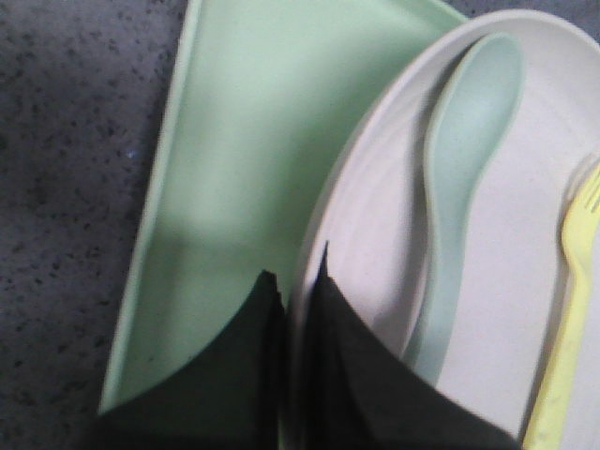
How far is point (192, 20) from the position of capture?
0.134m

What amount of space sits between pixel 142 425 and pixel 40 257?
79 mm

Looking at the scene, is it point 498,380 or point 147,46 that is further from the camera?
point 498,380

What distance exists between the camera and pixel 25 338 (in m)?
0.113

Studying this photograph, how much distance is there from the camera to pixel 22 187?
0.116 m

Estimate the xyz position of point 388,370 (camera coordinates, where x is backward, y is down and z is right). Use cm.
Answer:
(-7.5, 2.7, 1.4)

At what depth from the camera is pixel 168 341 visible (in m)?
0.130

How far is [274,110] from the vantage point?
156mm

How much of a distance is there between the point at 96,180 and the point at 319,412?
84 mm

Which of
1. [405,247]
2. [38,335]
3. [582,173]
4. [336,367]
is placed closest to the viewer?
[336,367]

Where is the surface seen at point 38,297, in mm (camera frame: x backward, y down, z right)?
(-116, 23, -65)

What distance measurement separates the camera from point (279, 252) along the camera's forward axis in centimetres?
15.3

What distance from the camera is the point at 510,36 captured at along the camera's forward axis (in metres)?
0.165

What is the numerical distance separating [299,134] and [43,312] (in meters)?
0.094

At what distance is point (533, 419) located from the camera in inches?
7.86

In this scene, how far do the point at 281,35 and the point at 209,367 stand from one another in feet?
0.401

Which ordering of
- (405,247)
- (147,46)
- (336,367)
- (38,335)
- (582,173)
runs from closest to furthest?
(336,367) < (38,335) < (147,46) < (405,247) < (582,173)

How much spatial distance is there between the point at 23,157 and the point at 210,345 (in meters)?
0.074

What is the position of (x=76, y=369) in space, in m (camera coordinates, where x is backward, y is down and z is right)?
(-0.119, 0.042, -0.057)

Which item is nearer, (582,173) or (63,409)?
(63,409)

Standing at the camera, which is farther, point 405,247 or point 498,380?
point 498,380

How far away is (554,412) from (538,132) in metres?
0.122

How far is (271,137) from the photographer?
0.155 metres
